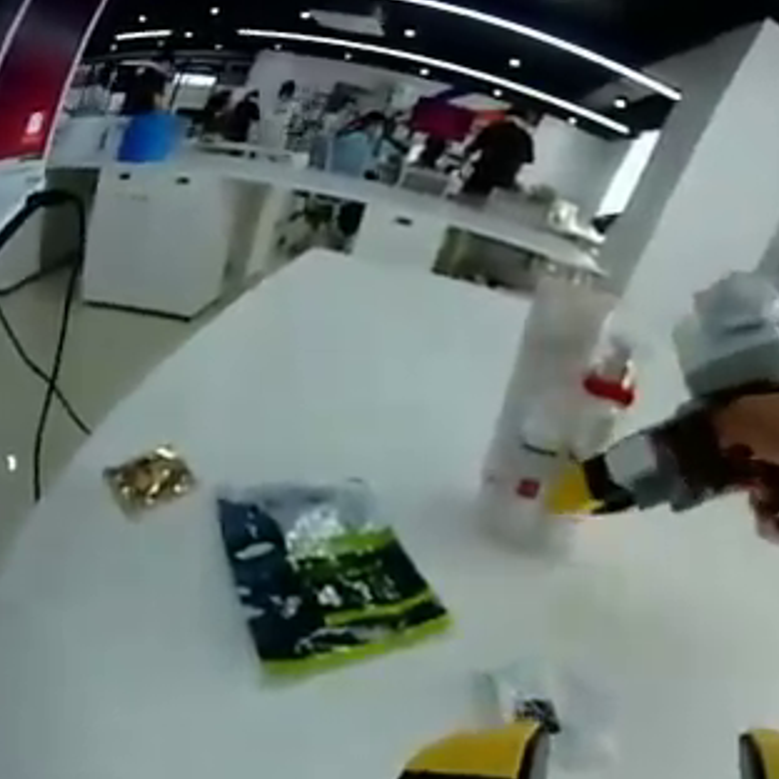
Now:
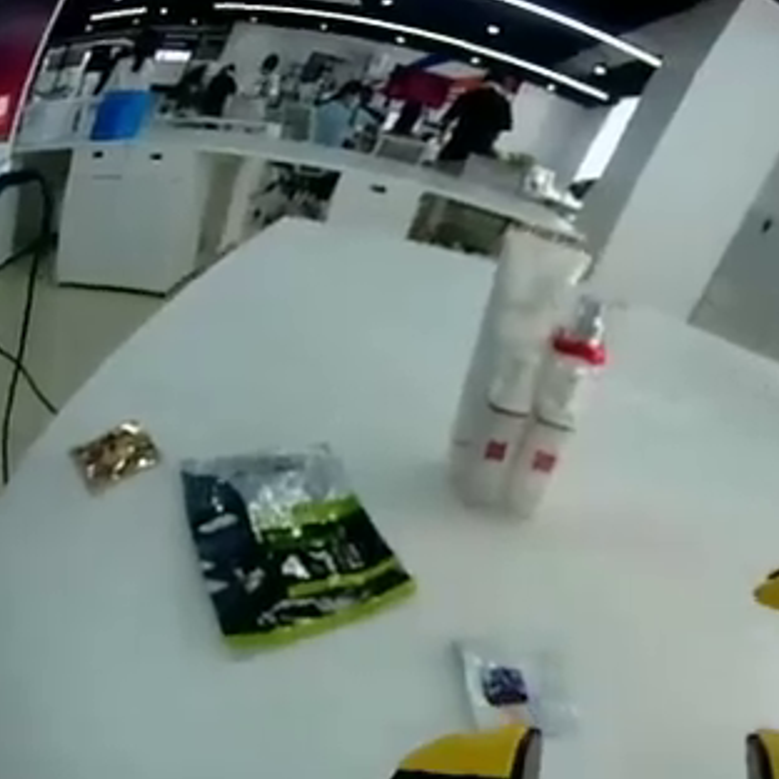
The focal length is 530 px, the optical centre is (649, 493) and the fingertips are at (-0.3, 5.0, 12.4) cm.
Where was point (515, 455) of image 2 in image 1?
[548, 493]
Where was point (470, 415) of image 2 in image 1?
[503, 452]
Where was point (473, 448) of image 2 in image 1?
[505, 485]
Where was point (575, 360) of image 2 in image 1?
[608, 402]
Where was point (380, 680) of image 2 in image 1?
[416, 709]
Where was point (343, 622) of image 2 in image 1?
[379, 652]
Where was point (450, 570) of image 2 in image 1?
[486, 604]
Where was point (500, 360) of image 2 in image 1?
[532, 399]
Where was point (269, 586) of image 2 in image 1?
[305, 614]
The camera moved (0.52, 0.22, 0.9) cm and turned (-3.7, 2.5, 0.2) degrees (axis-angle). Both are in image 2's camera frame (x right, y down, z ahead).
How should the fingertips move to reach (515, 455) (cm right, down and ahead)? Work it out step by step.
Match in image 1: (548, 493)
Lens distortion: small
Without the rotation = (548, 493) rotated by (3.7, -2.5, -0.2) degrees = (524, 459)
Disparity in x = 524 - 515 = 9 px, too small to triangulate
Estimated depth ≈ 34.8 cm
Right of the camera ≈ -9.0 cm
Down from the camera ≈ -2.5 cm
From the fingertips = (right, down, depth) - fingertips = (-9.0, -2.5, 34.8) - (-0.3, 5.0, 12.4) = (-8.7, -7.5, 22.4) cm
Between the fingers? no
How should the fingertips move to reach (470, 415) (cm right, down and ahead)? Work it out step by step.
Match in image 1: (503, 452)
Lens distortion: small
Without the rotation = (503, 452) rotated by (3.7, -2.5, -0.2) degrees = (476, 417)
Disparity in x = 476 - 470 = 6 px, too small to triangulate
Estimated depth ≈ 34.2 cm
Right of the camera ≈ -12.1 cm
Down from the camera ≈ -5.3 cm
From the fingertips = (right, down, depth) - fingertips = (-12.1, -5.3, 34.2) - (-0.3, 5.0, 12.4) = (-11.8, -10.3, 21.8) cm
Between the fingers? no
